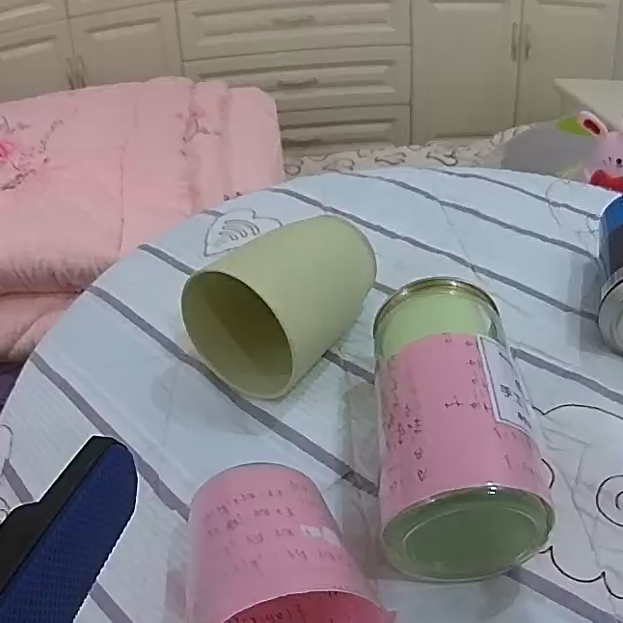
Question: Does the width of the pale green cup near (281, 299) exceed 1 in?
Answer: yes

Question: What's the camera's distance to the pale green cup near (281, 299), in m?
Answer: Around 0.286 m.

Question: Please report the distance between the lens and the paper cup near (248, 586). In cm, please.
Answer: Around 16.4 cm.

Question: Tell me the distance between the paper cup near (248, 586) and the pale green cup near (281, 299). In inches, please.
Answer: I'd say 5.9 in.

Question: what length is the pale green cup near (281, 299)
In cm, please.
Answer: I'd guess 11.7 cm.

